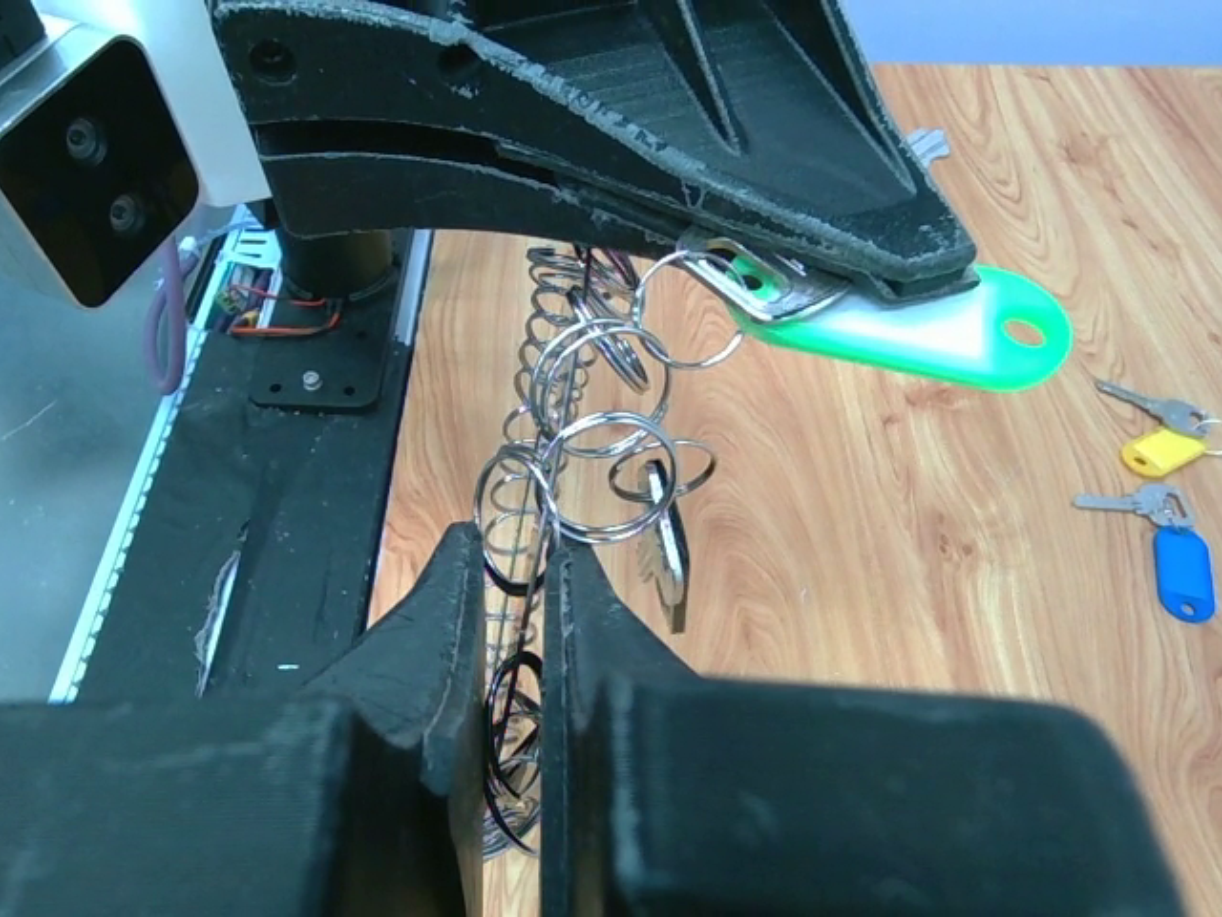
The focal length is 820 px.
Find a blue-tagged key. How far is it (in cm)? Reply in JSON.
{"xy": [1179, 543], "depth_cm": 37.9}
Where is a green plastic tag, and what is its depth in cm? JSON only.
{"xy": [986, 339], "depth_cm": 12.2}
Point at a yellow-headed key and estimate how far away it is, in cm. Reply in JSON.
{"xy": [1161, 449], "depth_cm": 40.9}
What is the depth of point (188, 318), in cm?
48.0
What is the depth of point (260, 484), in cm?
41.1
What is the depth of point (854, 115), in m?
0.129
